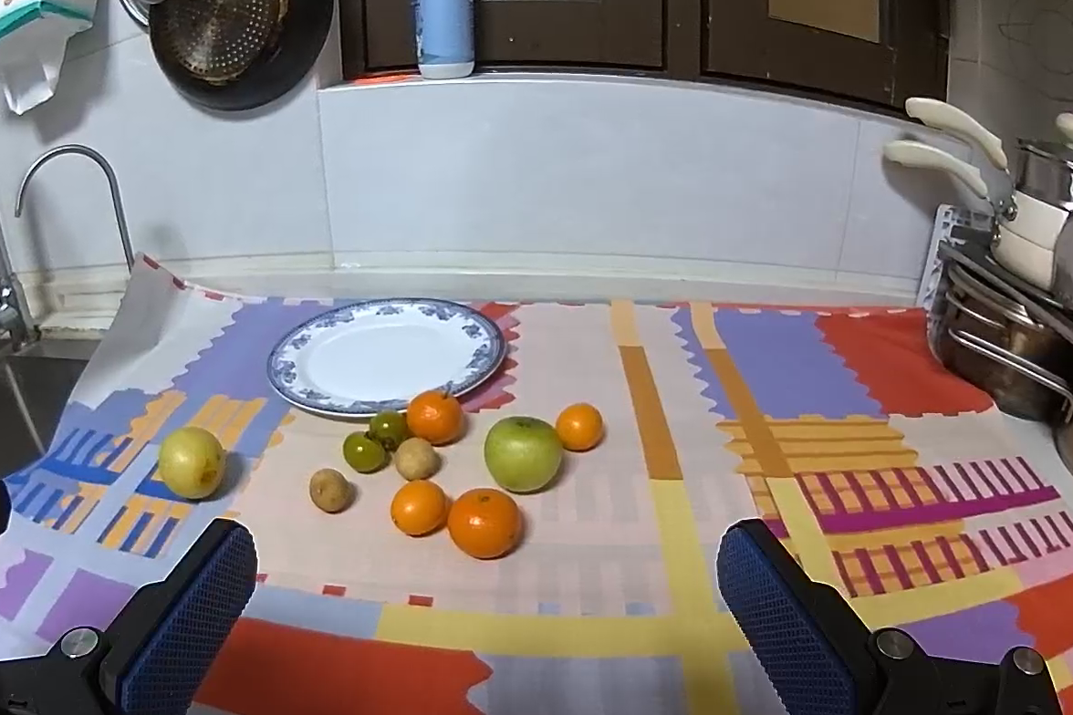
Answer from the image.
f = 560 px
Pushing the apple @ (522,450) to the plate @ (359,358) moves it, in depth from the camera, farther
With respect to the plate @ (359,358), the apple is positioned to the right in the frame.
